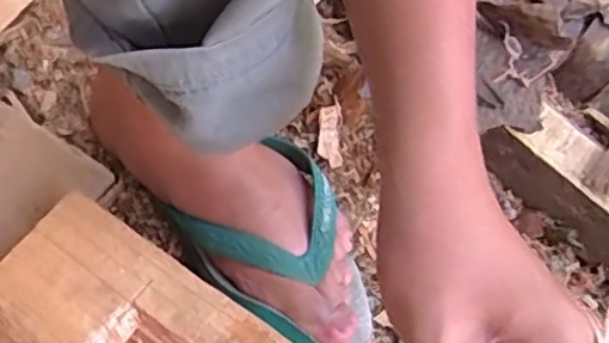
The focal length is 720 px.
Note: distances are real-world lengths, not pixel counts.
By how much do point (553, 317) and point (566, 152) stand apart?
0.245 metres

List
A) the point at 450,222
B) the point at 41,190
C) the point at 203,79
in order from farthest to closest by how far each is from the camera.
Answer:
1. the point at 41,190
2. the point at 203,79
3. the point at 450,222

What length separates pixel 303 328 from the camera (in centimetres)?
41.7

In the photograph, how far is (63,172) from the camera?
1.594ft

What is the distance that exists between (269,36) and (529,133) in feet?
0.710

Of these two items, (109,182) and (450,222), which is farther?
(109,182)

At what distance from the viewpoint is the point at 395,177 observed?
0.958 feet

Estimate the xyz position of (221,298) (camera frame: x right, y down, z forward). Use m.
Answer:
(-0.050, 0.076, 0.427)

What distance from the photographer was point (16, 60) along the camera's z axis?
1.811ft

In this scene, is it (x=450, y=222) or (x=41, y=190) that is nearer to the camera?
(x=450, y=222)

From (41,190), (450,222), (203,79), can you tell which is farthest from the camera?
(41,190)

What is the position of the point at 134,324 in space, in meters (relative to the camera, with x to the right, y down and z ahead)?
(-0.099, 0.089, 0.416)

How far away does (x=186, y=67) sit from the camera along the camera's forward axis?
0.319 m

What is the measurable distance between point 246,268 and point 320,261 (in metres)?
0.048

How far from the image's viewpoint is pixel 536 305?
271mm

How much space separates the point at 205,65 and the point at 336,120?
21.9 cm

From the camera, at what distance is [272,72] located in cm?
34.2

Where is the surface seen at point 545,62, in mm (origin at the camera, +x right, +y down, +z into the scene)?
(168, -76, 505)

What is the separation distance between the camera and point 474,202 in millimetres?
280

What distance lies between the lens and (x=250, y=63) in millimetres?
329

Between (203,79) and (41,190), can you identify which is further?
(41,190)

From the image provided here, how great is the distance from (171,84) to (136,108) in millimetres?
117

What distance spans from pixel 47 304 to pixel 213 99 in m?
0.163
